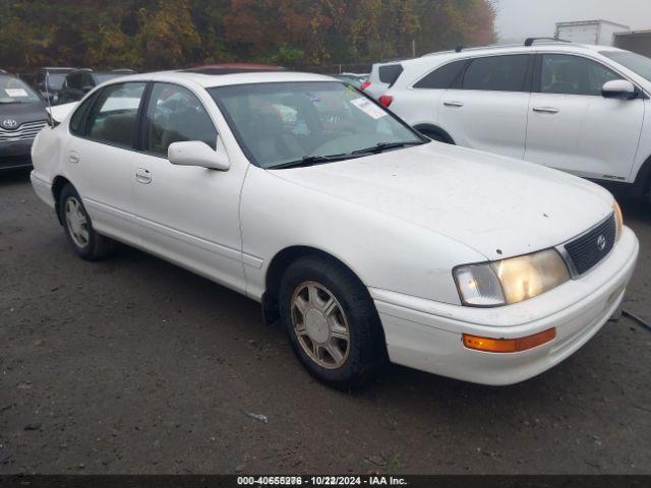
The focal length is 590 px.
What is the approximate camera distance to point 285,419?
9.32ft

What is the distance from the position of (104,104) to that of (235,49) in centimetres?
2523

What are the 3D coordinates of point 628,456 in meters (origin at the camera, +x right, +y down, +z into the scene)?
(1.29, 0.91, 2.52)

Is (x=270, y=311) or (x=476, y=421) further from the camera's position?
(x=270, y=311)

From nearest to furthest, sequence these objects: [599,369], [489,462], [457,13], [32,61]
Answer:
[489,462]
[599,369]
[32,61]
[457,13]

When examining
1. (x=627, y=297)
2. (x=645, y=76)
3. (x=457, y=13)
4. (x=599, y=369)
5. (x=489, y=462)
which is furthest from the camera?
(x=457, y=13)

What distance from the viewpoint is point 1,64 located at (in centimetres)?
2488

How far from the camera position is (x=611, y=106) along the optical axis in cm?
544

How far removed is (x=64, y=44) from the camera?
1030 inches

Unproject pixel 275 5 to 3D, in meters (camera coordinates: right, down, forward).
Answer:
(-2.28, -10.81, 26.69)

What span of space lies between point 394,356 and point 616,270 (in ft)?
3.99

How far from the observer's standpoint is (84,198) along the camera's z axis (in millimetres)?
4680

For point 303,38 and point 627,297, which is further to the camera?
point 303,38

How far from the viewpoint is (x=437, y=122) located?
6594mm

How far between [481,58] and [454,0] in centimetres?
3239

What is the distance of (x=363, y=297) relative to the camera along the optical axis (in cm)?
276

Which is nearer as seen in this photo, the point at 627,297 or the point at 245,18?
the point at 627,297

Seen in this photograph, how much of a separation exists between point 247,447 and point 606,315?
6.19 ft

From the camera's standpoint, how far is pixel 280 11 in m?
26.8

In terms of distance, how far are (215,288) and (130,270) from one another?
86cm

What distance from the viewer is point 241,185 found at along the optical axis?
3.27 metres

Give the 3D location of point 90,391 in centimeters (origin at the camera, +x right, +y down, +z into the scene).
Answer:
(-124, 78, 311)

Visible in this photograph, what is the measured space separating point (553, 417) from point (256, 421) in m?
1.41
